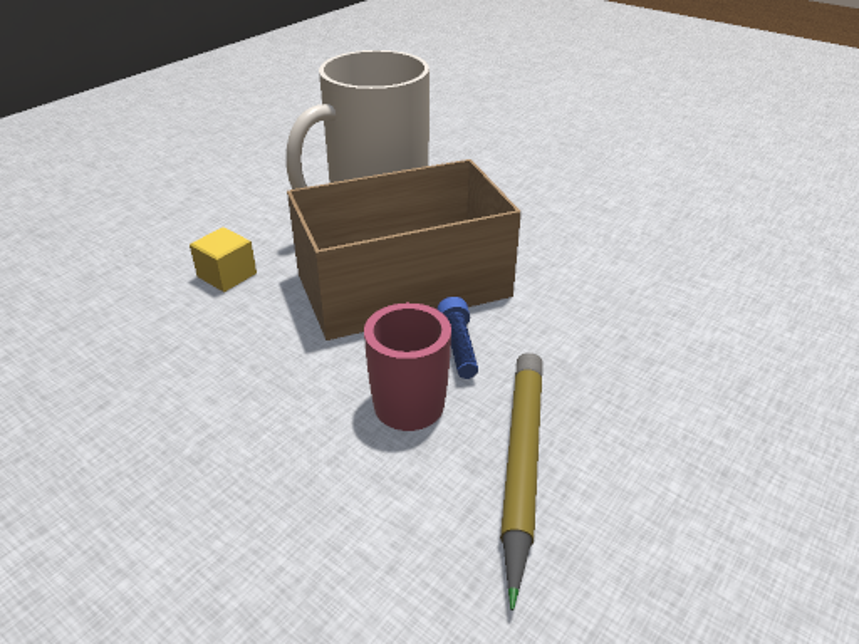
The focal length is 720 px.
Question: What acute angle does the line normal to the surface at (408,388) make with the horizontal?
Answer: Around 2°.

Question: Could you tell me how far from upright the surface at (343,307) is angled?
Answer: Around 0°.

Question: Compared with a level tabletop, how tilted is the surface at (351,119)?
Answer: Around 90°.

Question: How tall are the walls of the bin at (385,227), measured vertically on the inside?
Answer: Around 60 mm.

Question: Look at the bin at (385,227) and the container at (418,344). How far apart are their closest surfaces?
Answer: Around 46 mm.

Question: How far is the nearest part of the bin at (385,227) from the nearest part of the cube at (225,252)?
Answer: Around 27 mm.

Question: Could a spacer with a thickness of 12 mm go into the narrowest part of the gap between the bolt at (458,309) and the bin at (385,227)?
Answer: No.

